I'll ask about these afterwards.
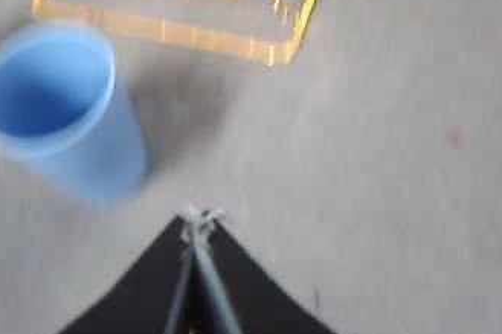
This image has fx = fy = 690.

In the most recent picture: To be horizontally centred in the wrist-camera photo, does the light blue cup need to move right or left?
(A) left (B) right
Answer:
B
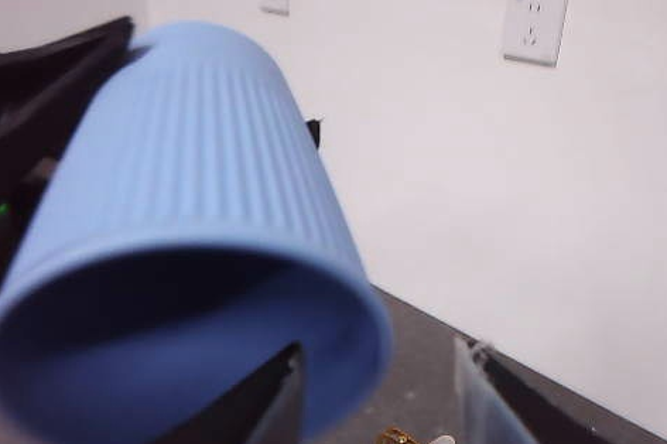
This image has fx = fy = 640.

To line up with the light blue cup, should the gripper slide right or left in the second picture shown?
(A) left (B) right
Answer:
A
